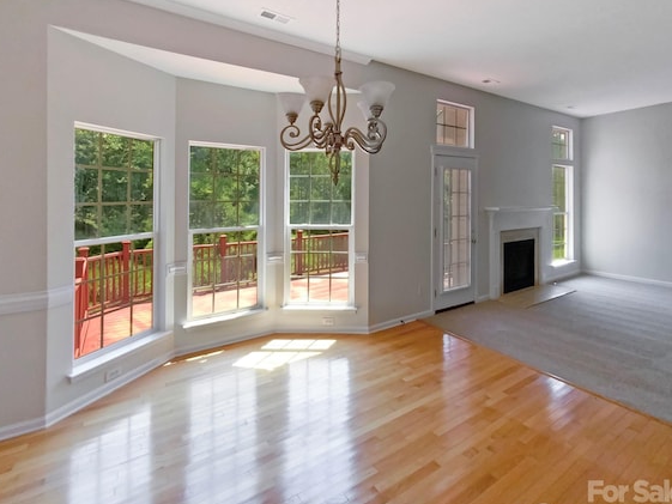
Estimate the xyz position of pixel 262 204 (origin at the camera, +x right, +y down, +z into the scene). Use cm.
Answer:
(-80, -52, 424)

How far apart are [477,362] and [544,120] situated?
198 inches

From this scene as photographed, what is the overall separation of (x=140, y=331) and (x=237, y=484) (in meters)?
2.05

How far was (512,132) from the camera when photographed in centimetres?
612

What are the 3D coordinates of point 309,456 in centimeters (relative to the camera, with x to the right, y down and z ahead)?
(-15, 119, 223)

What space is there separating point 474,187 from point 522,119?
5.66ft

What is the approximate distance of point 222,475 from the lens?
2.05 m

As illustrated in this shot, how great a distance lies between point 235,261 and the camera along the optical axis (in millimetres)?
4141

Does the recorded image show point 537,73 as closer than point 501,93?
Yes

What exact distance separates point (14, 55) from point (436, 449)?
3550 millimetres

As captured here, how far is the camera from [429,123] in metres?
4.91

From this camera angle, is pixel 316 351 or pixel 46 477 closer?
pixel 46 477

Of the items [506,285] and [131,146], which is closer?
[131,146]

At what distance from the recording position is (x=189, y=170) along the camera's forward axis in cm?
381

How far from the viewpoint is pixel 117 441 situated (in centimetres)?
237

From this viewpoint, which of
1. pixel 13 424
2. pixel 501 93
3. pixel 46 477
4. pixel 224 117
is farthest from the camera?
pixel 501 93

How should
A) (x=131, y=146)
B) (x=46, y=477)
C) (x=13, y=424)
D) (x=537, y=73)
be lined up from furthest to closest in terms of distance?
(x=537, y=73)
(x=131, y=146)
(x=13, y=424)
(x=46, y=477)

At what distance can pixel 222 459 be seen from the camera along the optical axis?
2.20 m

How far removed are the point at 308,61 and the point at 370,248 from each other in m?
2.01

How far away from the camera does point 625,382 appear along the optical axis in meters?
3.15

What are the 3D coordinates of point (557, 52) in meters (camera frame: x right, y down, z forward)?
(2.33, -2.10, 4.22)

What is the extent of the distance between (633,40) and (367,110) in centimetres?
341

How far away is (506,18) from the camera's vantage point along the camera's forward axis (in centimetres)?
342
